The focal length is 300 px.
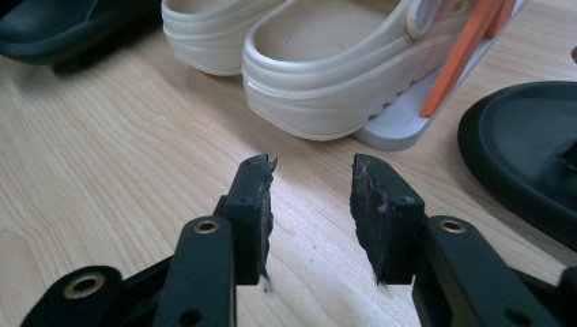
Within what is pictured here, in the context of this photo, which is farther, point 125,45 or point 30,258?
point 125,45

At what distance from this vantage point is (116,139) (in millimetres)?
234

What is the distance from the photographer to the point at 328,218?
172 millimetres

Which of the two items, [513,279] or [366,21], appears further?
[366,21]

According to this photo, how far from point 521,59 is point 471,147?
0.128 metres

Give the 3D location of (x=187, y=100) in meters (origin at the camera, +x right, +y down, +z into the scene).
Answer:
(-0.086, -0.054, 0.252)

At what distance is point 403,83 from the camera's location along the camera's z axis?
195 millimetres

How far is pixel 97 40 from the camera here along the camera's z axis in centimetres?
28.7

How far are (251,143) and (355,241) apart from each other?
10.0 centimetres

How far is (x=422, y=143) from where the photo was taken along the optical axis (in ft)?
0.639

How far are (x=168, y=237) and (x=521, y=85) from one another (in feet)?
0.777

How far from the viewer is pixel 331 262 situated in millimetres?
157

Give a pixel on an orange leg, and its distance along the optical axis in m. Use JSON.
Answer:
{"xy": [462, 47], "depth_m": 0.171}

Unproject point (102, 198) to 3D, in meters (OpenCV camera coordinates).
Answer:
(-0.126, 0.024, 0.201)

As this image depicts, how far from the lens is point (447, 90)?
0.620 feet

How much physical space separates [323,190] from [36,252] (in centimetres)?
18.2

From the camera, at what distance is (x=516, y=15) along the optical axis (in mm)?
266

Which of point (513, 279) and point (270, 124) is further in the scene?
point (270, 124)
